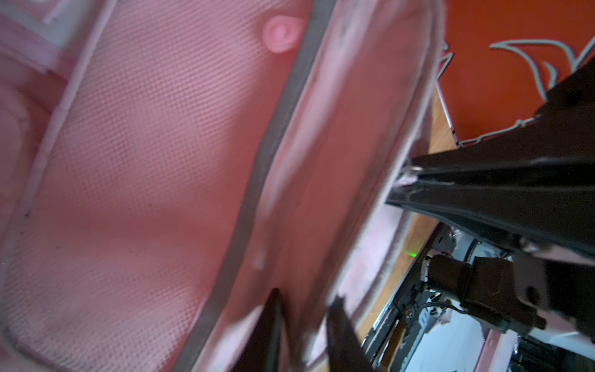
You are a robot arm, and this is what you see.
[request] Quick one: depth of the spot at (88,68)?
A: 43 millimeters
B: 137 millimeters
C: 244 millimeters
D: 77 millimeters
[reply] D
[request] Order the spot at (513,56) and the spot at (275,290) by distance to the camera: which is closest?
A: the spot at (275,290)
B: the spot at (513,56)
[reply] A
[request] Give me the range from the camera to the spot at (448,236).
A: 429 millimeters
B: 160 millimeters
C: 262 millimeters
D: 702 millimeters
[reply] A
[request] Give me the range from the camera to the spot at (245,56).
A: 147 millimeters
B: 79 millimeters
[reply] B
